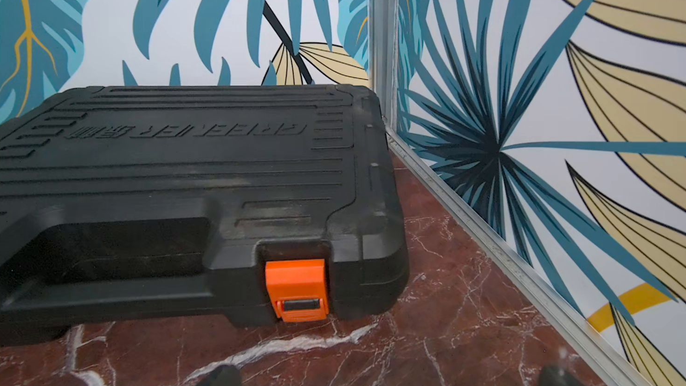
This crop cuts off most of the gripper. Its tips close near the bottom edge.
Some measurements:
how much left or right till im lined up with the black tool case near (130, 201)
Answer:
left 18.0 centimetres
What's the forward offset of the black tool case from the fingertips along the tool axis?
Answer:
13.0 centimetres
